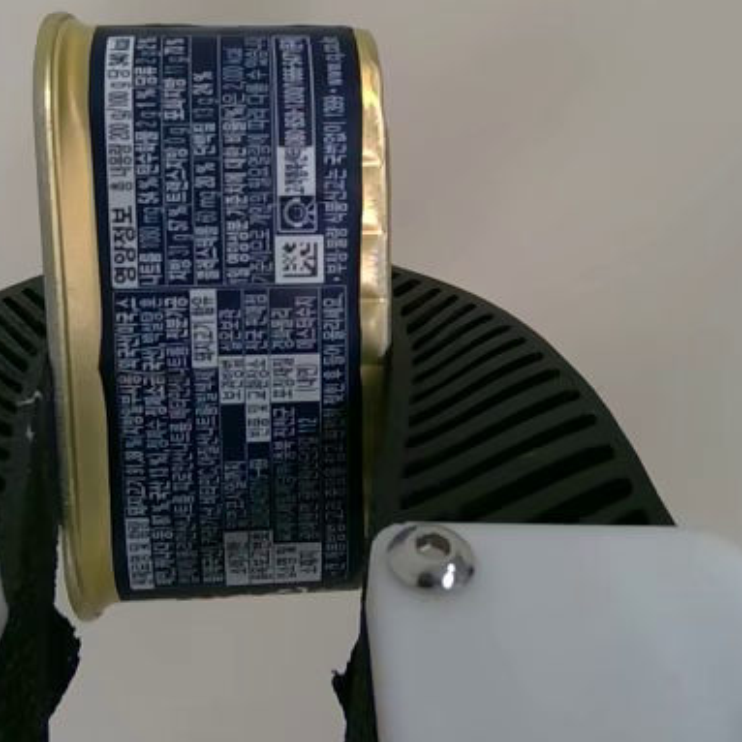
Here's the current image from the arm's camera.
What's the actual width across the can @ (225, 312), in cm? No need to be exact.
That'd be about 5 cm.
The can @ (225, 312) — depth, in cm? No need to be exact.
Somewhere near 10 cm.
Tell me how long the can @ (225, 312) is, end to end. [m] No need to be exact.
0.08 m end to end.
